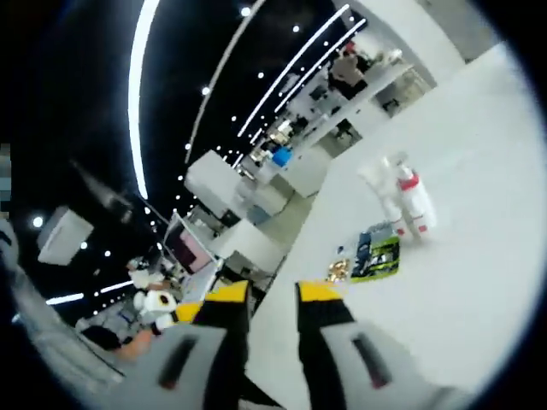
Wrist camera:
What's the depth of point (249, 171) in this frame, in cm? 537.6
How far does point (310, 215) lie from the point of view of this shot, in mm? 781
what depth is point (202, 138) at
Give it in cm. 420.4
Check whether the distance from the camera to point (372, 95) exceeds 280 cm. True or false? false
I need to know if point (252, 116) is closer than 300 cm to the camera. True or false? false
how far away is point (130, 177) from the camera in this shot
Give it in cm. 253.4
